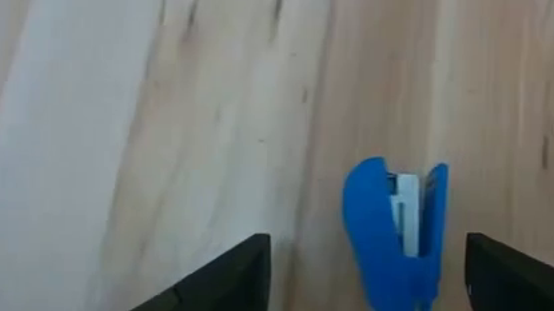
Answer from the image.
how far to the blue stapler @ (395, 230) from the fingertips
I need it in mm. Leave out the unit.
=> 13
